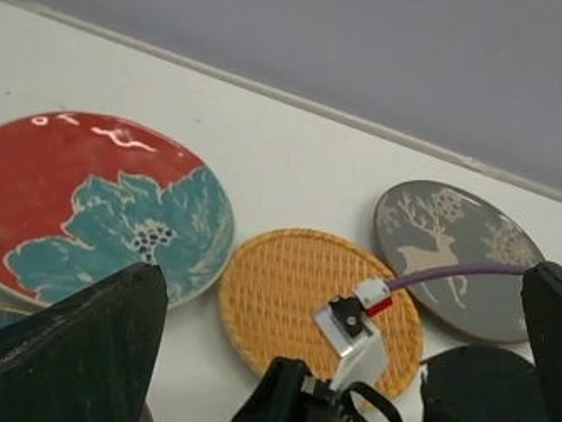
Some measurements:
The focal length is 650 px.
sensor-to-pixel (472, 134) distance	0.808 m
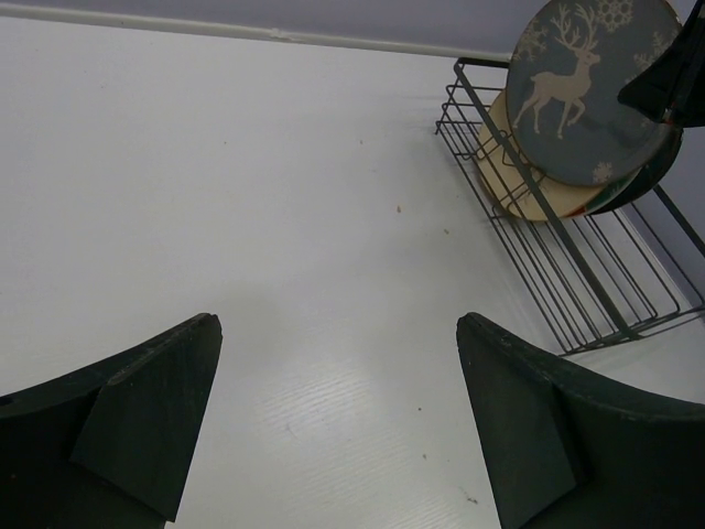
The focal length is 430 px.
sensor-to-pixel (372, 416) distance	0.391 m
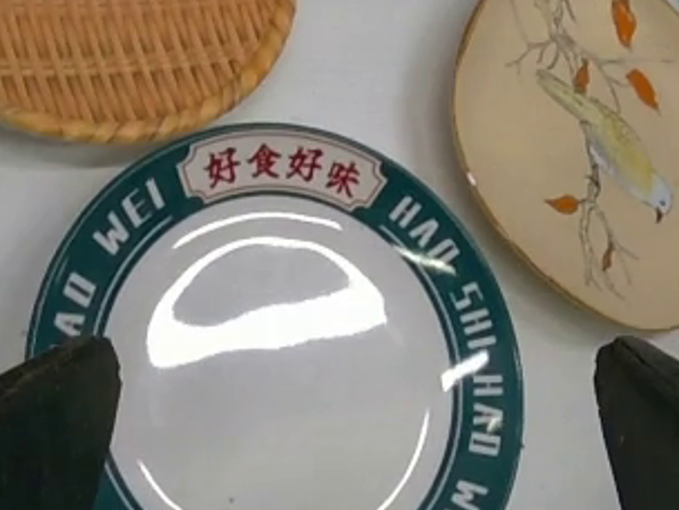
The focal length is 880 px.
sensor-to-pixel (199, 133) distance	0.332 m
